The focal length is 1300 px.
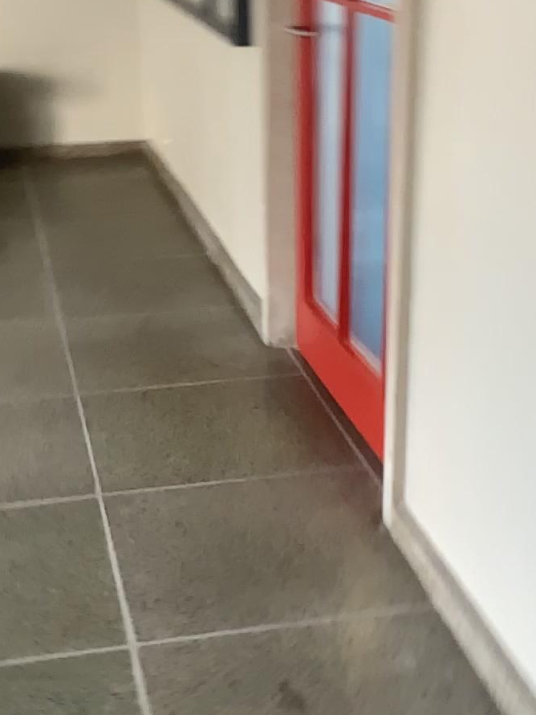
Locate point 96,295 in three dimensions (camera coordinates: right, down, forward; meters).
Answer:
(-0.61, -0.22, 4.61)

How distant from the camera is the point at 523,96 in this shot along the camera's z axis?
2.15m

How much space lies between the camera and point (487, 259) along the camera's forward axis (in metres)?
2.34

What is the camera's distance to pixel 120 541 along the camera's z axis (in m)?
2.95

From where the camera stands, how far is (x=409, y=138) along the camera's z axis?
2.66 metres

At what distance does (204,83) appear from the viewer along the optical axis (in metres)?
4.94

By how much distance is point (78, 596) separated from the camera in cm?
273

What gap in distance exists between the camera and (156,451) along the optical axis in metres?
3.41

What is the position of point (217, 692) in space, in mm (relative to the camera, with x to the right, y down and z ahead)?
(-96, 629, 2409)

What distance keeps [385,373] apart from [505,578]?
0.70 m

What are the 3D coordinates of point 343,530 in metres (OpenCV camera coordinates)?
(0.17, 0.40, 3.01)

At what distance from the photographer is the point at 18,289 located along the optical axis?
465 centimetres

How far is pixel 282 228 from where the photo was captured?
13.0 ft
